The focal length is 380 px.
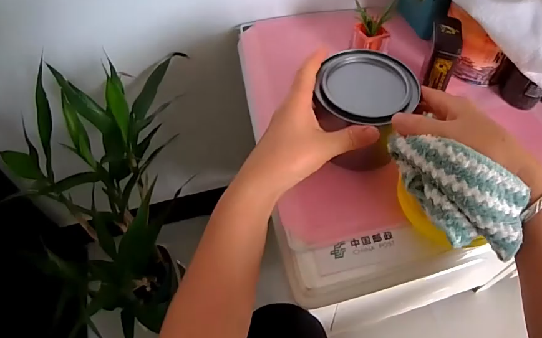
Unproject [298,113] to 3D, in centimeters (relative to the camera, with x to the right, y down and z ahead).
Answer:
(2.2, -4.5, 31.1)

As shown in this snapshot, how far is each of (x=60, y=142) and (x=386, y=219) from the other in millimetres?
375

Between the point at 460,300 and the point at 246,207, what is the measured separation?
2.166 feet

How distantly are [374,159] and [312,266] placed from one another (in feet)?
0.399

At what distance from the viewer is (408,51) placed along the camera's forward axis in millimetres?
483

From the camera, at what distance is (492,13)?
331mm

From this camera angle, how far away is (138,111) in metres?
0.493

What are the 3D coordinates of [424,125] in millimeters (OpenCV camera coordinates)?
(115, -34, 272)

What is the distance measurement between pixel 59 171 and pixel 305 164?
31.0cm

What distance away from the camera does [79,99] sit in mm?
410

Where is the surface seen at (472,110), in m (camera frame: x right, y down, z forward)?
(0.152, -0.048, 0.263)

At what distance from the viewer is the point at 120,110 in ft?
1.349

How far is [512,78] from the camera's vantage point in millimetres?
400

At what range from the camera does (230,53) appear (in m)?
0.529

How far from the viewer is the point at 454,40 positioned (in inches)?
13.73

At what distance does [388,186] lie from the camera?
1.160 ft
